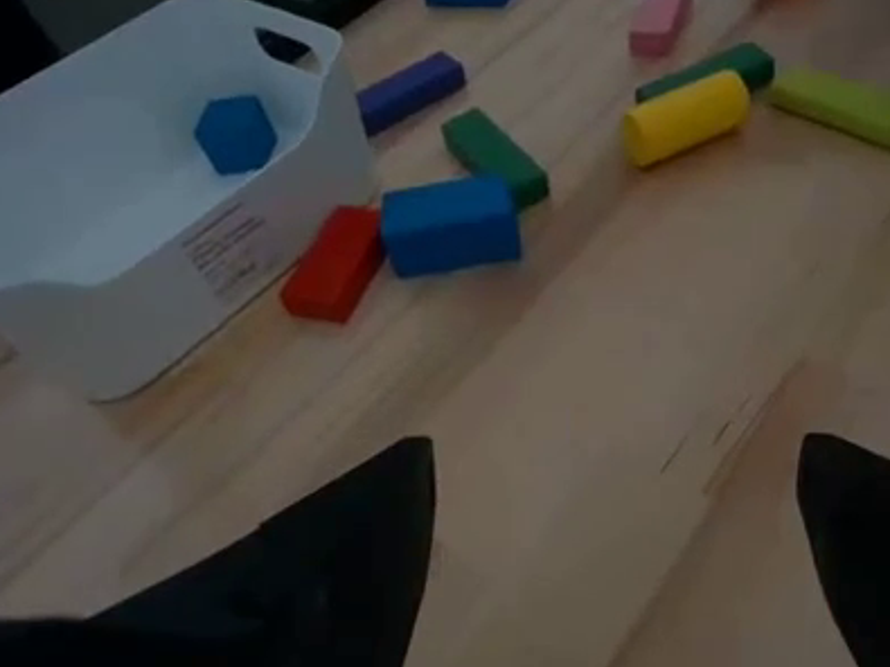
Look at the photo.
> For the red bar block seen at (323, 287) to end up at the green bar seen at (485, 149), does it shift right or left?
right
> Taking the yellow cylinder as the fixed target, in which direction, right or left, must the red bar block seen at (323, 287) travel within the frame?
right
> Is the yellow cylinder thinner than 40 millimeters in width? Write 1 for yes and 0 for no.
1
